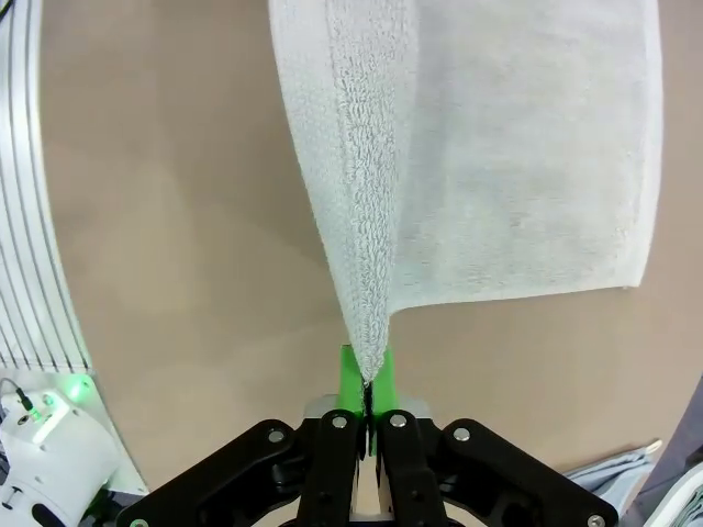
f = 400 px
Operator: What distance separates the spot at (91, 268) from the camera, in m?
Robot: 0.23m
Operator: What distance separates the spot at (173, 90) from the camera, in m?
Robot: 0.19m
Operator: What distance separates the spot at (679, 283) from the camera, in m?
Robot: 0.26m
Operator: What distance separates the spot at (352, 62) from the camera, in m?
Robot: 0.11m
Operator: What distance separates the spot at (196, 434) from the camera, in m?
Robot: 0.29m
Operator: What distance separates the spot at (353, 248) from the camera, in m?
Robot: 0.12m
